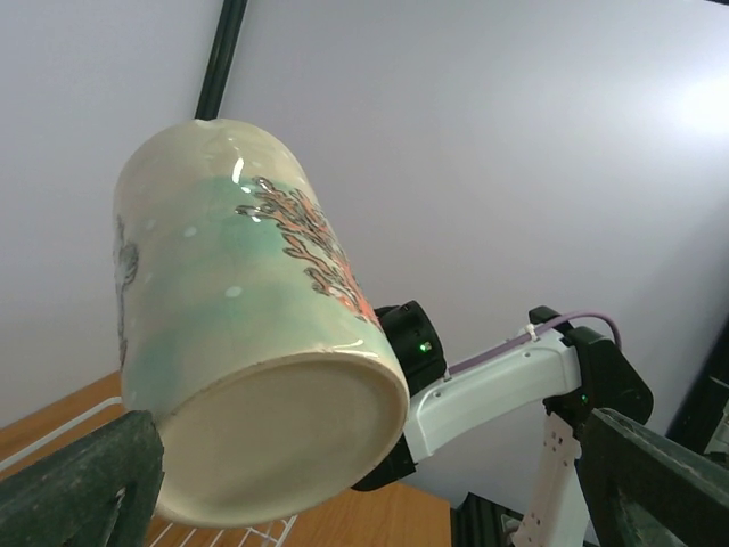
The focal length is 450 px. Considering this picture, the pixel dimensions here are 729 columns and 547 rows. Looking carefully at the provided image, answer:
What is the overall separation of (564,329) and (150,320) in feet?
1.33

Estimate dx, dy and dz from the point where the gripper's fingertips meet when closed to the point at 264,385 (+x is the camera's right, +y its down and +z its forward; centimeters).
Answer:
(-2.4, -0.9, 0.8)

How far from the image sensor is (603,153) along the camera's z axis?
712 millimetres

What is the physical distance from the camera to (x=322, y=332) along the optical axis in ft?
0.34

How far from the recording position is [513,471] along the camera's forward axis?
2.785 feet

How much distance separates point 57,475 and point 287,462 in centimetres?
6.7

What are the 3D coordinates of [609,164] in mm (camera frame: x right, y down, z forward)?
(402, -178, 713)

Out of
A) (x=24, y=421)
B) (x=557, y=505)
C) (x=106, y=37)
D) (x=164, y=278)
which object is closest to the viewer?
(x=164, y=278)

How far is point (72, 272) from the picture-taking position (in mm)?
692

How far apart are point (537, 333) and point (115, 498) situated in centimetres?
40.2

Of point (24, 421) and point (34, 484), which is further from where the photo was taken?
point (24, 421)

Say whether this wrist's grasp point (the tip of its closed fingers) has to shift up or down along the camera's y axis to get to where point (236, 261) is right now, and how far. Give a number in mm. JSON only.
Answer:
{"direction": "up", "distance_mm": 38}

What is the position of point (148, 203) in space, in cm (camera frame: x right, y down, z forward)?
(-7.3, -2.4, 15.2)

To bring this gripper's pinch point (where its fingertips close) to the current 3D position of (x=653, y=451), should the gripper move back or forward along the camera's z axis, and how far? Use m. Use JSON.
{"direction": "back", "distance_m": 0.024}

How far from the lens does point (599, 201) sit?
725 millimetres

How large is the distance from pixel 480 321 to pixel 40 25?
756 mm

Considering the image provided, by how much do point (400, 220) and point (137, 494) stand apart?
747 mm

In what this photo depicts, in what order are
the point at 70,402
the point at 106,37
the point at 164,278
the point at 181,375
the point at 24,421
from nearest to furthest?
the point at 181,375, the point at 164,278, the point at 106,37, the point at 24,421, the point at 70,402

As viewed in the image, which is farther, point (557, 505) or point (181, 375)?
point (557, 505)

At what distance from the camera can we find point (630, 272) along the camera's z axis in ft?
2.41

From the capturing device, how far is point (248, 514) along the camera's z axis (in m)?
0.13

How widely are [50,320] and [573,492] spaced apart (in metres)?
0.75

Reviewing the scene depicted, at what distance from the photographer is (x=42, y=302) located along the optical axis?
2.151 ft

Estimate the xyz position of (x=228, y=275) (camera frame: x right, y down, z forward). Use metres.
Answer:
(-0.034, 0.000, 0.115)

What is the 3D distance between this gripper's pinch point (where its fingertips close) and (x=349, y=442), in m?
0.04

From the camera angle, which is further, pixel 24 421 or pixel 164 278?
pixel 24 421

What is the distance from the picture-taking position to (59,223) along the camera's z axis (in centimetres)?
63.8
